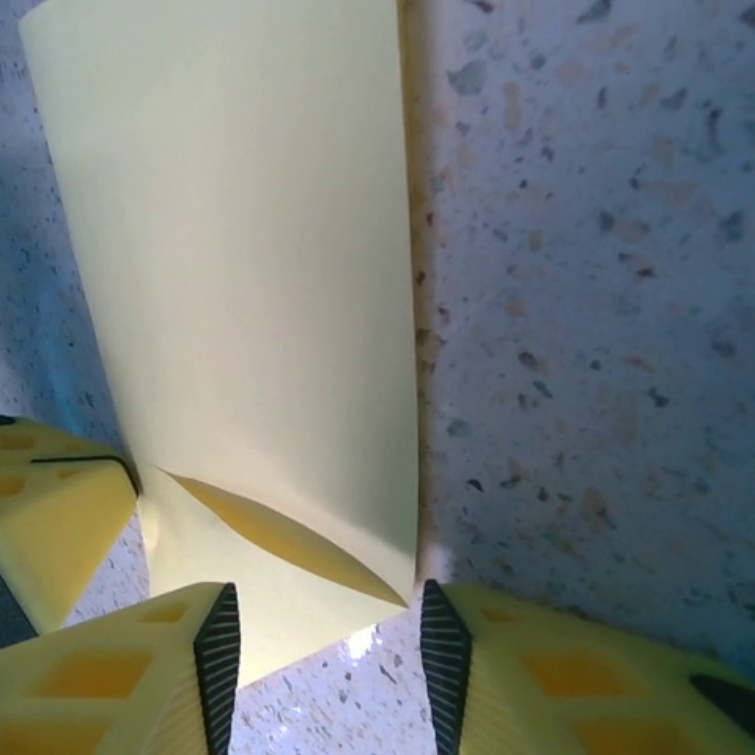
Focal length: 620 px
fingertip-to-paper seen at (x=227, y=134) lateral offset (millimeters; use signs: + is left): 17
gripper-frame up/down to the paper (millimeters; count down as positive): -64
depth to the paper (millimeters): 100
